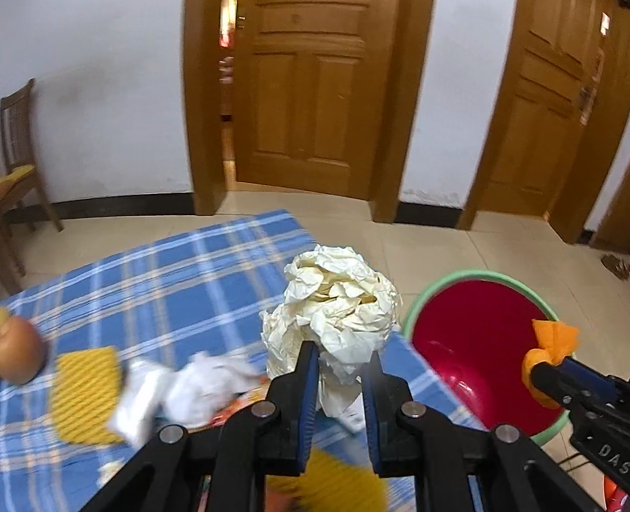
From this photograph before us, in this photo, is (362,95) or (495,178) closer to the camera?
(362,95)

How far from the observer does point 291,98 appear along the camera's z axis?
138.8cm

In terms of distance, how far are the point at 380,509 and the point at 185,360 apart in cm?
20.6

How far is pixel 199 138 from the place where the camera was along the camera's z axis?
1212 mm

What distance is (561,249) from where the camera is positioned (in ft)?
4.713

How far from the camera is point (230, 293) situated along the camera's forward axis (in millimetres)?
324

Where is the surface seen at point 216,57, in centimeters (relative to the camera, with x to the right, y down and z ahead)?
(-46.5, -90.1, 113.0)

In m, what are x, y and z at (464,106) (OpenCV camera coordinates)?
(0.617, -0.651, 1.077)

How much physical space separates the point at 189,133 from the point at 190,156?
111 millimetres

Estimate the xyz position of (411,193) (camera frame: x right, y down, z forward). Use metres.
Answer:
(0.449, -0.299, 1.373)

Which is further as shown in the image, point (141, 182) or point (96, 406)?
point (141, 182)

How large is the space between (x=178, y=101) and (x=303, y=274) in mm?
1331

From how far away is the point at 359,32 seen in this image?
1102 millimetres

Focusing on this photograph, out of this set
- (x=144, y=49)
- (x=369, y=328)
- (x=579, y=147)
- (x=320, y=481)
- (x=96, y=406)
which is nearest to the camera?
(x=369, y=328)

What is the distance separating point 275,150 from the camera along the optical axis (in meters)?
1.576

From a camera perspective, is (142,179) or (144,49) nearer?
(144,49)

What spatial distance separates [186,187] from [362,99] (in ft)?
3.077

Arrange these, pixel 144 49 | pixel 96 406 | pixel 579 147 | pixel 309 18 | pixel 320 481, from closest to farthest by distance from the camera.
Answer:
pixel 320 481, pixel 96 406, pixel 144 49, pixel 309 18, pixel 579 147

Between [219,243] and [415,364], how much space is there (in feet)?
0.926

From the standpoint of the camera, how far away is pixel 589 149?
3.988ft

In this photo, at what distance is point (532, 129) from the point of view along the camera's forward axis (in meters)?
1.322

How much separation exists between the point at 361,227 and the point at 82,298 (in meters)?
1.259

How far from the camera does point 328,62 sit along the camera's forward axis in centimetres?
123.1
